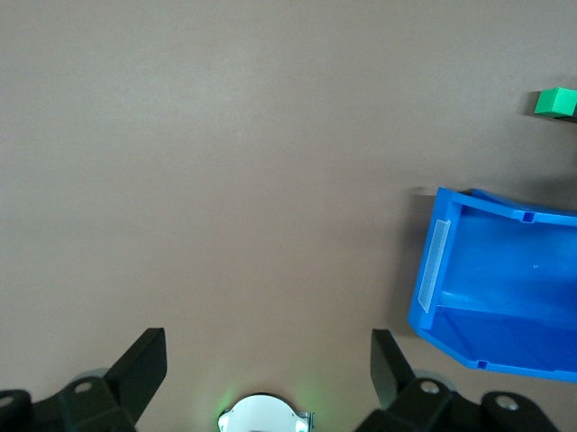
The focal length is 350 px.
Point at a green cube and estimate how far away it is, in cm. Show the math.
Location: (557, 103)
Opposite edges: (555, 87), (555, 116)
Apparent span = 116 − 87 = 29 px
True span ≈ 4.0 cm
Distance from the camera = focal length × true span / apparent span = 350 × 4.0 / 29 = 48.3 cm
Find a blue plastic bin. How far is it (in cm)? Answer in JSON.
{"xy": [493, 303], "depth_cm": 63.1}
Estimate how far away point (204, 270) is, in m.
0.655
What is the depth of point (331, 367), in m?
0.691
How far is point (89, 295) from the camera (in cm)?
68.8
